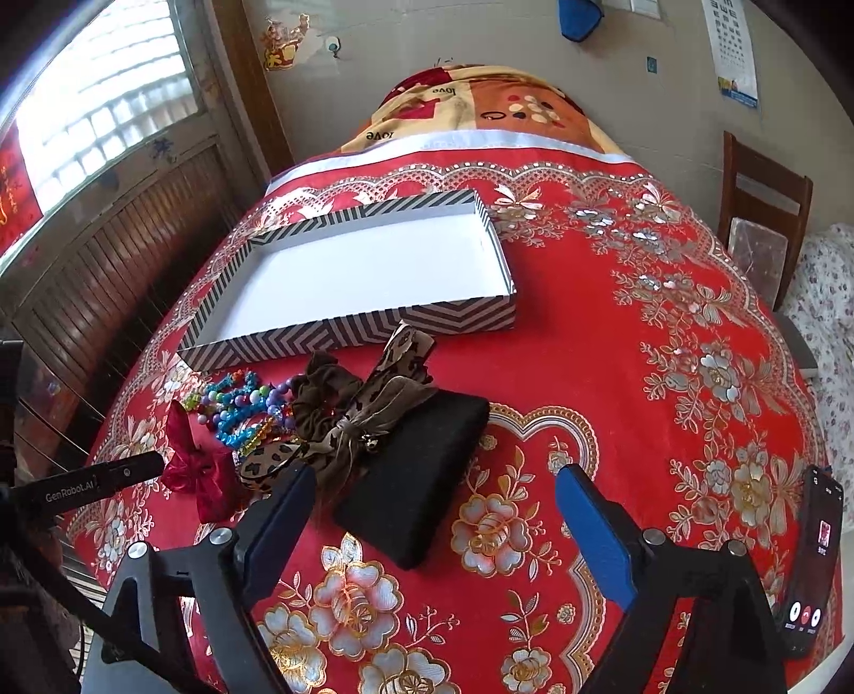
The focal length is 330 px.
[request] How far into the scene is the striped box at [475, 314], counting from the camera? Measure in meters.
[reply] 0.245
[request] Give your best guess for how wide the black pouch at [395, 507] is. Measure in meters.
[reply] 0.051
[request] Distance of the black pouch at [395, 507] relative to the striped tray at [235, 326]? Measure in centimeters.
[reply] 29.4
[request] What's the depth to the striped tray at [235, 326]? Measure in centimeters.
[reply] 32.9
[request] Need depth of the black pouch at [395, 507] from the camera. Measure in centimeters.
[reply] 16.1
